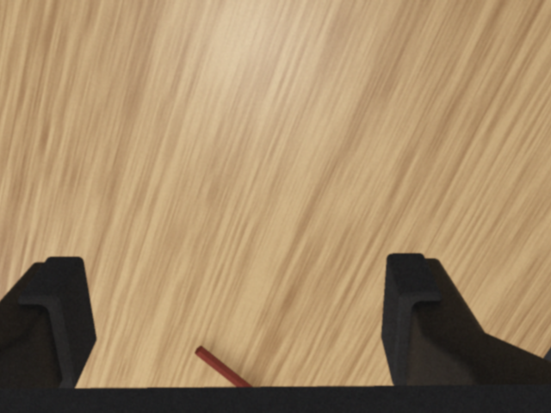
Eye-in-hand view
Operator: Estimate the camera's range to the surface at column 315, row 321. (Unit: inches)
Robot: About 10.9 in.
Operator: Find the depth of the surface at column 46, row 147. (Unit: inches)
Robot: About 9.4 in.
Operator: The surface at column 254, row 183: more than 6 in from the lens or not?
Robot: Yes.
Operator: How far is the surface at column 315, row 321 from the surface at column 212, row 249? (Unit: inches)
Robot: About 2.3 in.
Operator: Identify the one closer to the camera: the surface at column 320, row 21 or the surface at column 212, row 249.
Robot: The surface at column 320, row 21.
